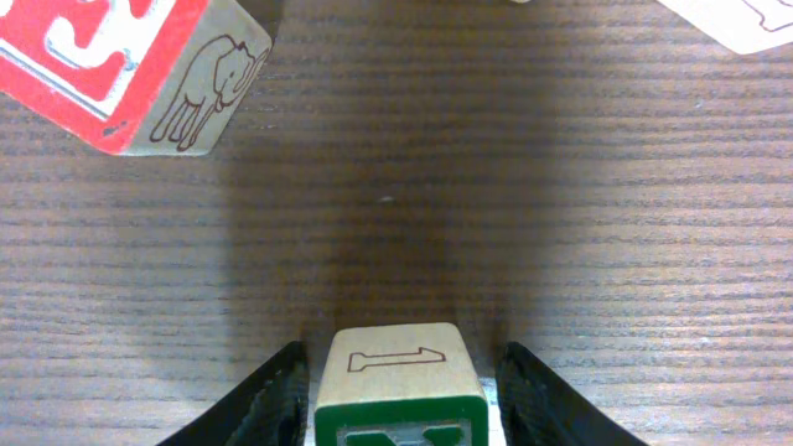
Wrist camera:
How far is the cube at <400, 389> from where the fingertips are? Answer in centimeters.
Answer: 2.6 cm.
